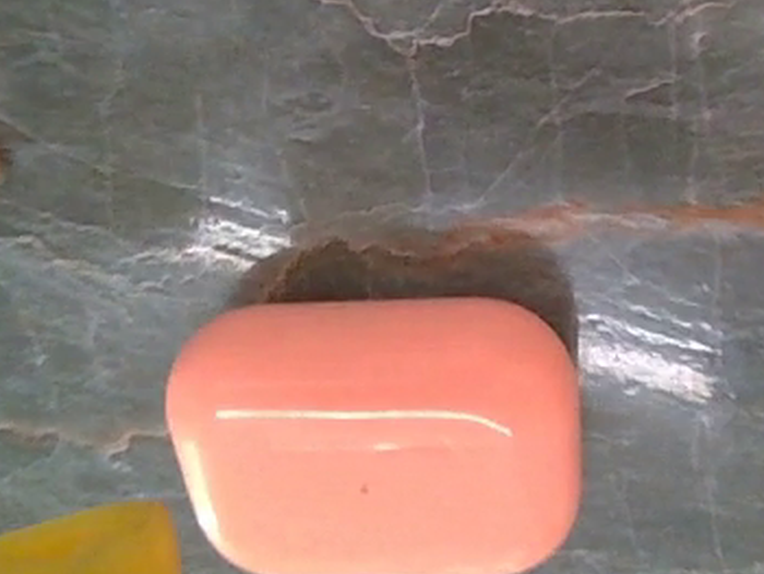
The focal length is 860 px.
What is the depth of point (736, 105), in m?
0.117
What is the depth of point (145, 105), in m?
0.123
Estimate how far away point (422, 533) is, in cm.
12.2
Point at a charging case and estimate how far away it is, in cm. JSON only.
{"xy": [376, 439], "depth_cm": 11.6}
